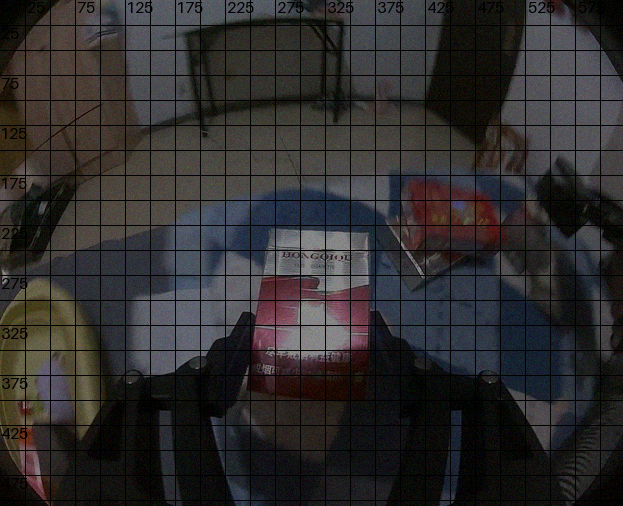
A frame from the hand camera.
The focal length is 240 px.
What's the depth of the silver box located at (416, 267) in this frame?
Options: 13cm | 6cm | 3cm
13cm
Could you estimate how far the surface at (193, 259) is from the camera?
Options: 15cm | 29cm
15cm
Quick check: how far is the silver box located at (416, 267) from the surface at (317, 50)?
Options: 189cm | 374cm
189cm
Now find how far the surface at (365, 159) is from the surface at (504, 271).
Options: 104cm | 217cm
104cm
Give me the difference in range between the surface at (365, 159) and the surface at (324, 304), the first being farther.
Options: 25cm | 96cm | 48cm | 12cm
96cm
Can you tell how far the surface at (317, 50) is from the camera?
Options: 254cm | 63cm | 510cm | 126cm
126cm
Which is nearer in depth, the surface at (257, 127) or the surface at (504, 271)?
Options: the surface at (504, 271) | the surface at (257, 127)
the surface at (504, 271)
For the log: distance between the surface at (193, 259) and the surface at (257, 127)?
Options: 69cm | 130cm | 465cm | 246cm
130cm
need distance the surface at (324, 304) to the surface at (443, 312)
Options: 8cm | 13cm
8cm
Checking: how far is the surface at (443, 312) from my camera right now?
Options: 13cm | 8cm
13cm
